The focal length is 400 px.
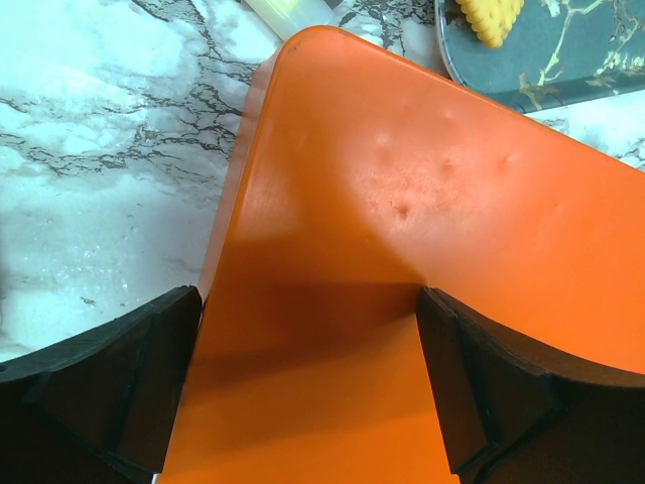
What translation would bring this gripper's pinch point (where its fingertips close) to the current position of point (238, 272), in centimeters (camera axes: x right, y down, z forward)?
(-2.1, -1.1, -2.3)

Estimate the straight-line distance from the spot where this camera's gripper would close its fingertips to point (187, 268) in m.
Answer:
0.07

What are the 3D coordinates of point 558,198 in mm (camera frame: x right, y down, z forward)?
(91, -19, 153)

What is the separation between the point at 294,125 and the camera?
4.69 inches

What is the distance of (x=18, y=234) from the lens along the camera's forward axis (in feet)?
0.54

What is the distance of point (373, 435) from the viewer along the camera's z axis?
0.16 meters

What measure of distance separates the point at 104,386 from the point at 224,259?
1.98 inches

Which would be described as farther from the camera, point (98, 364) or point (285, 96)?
point (285, 96)

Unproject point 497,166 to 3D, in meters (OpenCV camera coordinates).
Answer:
(0.062, -0.029, 0.141)

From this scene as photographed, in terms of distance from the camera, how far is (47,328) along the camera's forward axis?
17.9 centimetres

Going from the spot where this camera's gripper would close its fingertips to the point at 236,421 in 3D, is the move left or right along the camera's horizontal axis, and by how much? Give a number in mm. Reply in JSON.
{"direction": "left", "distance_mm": 26}

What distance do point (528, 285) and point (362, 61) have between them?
0.11 meters

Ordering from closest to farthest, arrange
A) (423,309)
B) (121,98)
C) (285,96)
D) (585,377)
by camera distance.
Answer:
1. (585,377)
2. (285,96)
3. (423,309)
4. (121,98)

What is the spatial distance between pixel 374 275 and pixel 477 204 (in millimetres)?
46

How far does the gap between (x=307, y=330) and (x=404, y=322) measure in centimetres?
3.7

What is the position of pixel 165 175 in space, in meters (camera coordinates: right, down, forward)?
(-0.072, -0.032, 0.176)

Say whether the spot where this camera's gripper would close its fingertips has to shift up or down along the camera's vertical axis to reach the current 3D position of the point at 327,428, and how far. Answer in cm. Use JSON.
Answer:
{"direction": "down", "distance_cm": 5.3}

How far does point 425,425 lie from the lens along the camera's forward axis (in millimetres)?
170

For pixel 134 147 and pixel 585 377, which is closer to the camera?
pixel 585 377

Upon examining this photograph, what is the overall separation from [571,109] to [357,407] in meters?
0.21

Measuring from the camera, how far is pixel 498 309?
0.16m

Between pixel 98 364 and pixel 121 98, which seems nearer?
pixel 98 364

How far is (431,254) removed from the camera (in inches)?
5.65

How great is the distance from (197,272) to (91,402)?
0.12m

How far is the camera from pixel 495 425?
84 millimetres

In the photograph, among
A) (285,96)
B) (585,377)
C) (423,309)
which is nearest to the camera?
(585,377)

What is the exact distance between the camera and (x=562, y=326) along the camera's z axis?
17.4 cm
